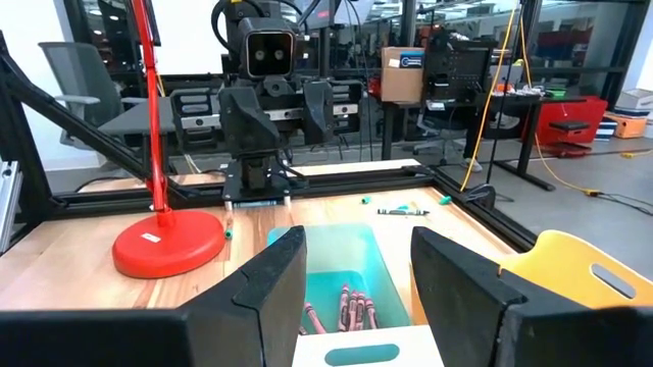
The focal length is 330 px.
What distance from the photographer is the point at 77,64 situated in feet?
7.487

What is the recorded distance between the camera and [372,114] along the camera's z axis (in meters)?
3.258

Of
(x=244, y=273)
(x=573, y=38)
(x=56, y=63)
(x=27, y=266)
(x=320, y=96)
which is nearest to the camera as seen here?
(x=244, y=273)

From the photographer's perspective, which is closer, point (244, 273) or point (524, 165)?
point (244, 273)

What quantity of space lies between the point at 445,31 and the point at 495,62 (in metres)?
0.474

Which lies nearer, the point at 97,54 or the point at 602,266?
the point at 602,266

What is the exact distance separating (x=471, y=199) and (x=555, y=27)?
4419mm

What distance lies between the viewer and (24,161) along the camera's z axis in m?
0.512

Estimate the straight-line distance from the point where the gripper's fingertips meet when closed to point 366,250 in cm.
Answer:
31.2

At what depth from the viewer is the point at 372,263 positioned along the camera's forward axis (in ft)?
1.285

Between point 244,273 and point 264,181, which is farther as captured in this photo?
point 264,181

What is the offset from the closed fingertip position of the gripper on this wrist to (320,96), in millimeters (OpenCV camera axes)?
(-22, -99, 198)

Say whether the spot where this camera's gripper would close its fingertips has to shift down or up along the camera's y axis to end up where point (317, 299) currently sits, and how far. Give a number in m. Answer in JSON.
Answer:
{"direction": "down", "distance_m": 0.118}

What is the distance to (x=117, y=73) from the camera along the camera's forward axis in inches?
123.23

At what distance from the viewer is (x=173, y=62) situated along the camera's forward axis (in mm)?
2954

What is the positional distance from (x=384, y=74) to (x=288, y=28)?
207.4cm

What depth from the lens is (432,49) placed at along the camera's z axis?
2118 millimetres

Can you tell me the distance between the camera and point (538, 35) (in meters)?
3.833

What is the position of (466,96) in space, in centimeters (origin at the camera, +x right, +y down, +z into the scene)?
(92.5, -60.3, 228.6)

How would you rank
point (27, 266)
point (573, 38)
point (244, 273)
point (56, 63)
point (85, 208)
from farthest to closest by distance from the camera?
point (573, 38) → point (56, 63) → point (85, 208) → point (27, 266) → point (244, 273)

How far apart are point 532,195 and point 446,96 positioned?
117.6 centimetres

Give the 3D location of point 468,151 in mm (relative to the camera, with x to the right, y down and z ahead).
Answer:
(1202, -282, 2930)

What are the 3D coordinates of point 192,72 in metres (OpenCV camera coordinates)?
(-1.296, -1.015, 3.024)

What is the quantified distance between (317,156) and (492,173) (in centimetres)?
171.2

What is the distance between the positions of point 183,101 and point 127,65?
3576 millimetres

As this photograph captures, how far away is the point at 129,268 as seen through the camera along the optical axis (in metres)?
0.419

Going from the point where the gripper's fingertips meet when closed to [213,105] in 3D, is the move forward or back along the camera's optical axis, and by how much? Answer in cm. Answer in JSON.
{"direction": "forward", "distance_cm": 19.4}
